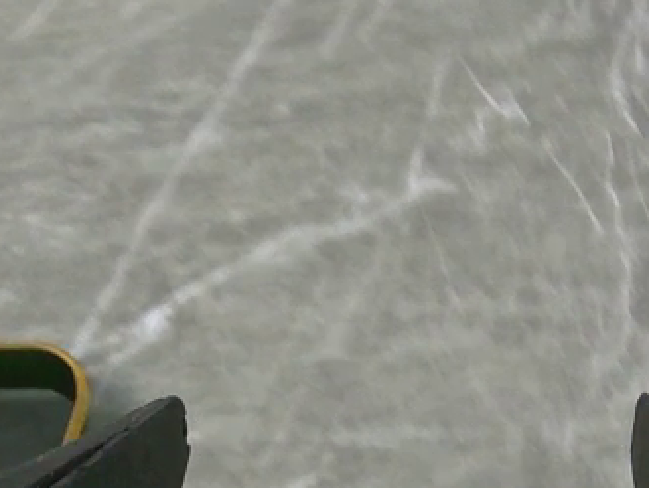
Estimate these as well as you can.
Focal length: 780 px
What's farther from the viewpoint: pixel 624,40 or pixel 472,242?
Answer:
pixel 624,40
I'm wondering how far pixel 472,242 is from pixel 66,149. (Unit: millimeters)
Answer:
220 mm
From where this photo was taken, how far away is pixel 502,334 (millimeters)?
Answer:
312 mm
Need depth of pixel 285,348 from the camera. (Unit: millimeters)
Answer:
324 mm
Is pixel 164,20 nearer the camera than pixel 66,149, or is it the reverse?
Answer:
pixel 66,149
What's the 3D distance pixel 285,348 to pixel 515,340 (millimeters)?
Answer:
95 mm
